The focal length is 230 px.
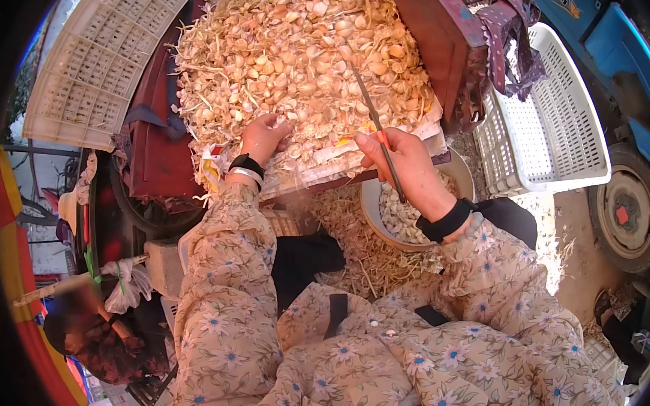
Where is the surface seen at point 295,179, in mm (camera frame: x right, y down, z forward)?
(-53, -41, 407)

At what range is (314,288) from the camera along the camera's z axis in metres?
0.411

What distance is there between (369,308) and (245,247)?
8.14 inches

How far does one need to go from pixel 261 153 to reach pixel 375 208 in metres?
0.429

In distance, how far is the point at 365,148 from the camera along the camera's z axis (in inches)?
10.04

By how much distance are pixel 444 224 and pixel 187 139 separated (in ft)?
1.744

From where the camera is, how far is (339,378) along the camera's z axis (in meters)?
0.174

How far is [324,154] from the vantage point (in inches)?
15.05

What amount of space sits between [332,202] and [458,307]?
1.753 ft

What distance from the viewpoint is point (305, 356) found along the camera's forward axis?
22.7cm

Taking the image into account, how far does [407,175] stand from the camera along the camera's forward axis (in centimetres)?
23.5

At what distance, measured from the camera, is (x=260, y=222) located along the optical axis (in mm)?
307

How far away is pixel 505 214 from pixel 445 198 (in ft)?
0.476

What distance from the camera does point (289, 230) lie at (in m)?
0.777

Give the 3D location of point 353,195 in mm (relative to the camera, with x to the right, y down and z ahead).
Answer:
(91, -23, 731)

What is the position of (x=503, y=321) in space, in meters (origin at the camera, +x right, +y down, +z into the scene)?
(0.196, 0.134, 0.172)

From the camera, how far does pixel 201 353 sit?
0.490ft

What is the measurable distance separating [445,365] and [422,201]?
7.04 inches
